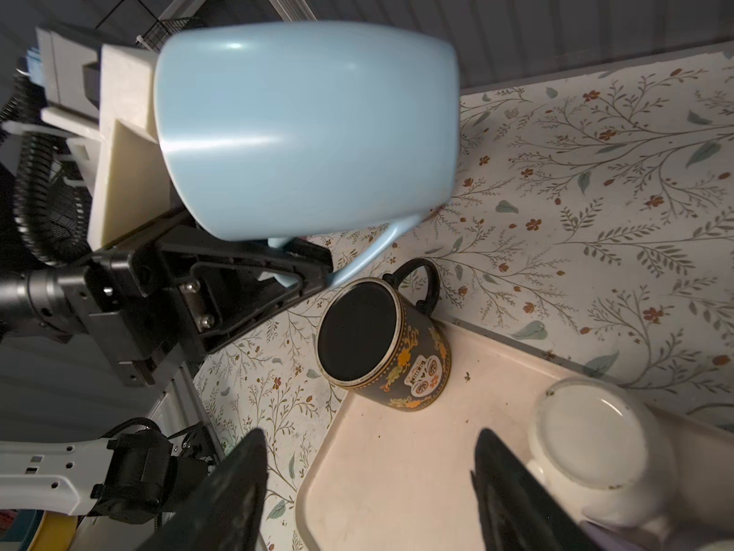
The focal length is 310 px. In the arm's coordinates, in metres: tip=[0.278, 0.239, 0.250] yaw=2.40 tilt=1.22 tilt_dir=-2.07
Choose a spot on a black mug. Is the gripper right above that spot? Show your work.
Black mug: pixel (375, 343)
Spot straight below the gripper: (528, 501)
Offset right in the image ≈ -0.074 m
Offset up in the image ≈ 0.104 m
Image right, in the arm's axes = (cos(yaw), sin(yaw)) = (cos(2.40), sin(2.40)) = (-0.737, 0.675)
Image up, in the arm's axes = (-sin(yaw), cos(yaw)) = (-0.675, -0.737)
Move = offset right × image right + offset up × image up = -0.074 × (-0.737, 0.675) + 0.104 × (-0.675, -0.737) = (-0.016, -0.127) m
Target = tip + move = (0.278, 0.239) + (-0.016, -0.127) = (0.262, 0.112) m
Distance to move = √((-0.016)² + (-0.127)²) = 0.128 m
Lined up (within 0.02 m)? 0.128 ≥ 0.02, so no
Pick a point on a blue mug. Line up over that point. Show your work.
Blue mug: pixel (303, 129)
Spot straight below the gripper: (528, 501)
Offset right in the image ≈ 0.012 m, ignoring height (the point only appears left of the landing spot because of the viewpoint)
Offset up in the image ≈ 0.075 m
Image right, in the arm's axes = (cos(yaw), sin(yaw)) = (cos(2.40), sin(2.40)) = (-0.737, 0.675)
Image up, in the arm's axes = (-sin(yaw), cos(yaw)) = (-0.675, -0.737)
Move = offset right × image right + offset up × image up = 0.012 × (-0.737, 0.675) + 0.075 × (-0.675, -0.737) = (-0.059, -0.047) m
Target = tip + move = (0.278, 0.239) + (-0.059, -0.047) = (0.219, 0.192) m
Distance to move = √((-0.059)² + (-0.047)²) = 0.075 m
Lined up before the move (within 0.02 m)? 0.075 ≥ 0.02, so no
